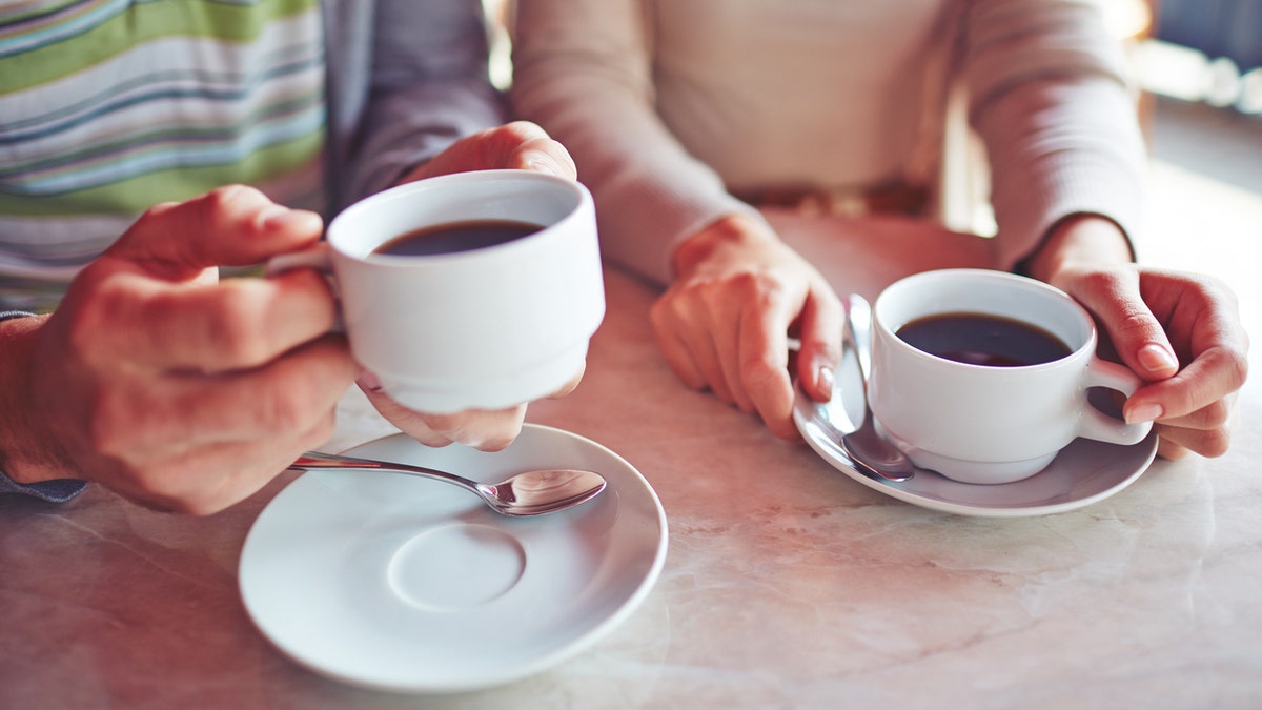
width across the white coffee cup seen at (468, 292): 74 millimetres
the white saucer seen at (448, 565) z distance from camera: 444 millimetres
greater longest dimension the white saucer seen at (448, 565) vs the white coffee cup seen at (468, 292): The white saucer
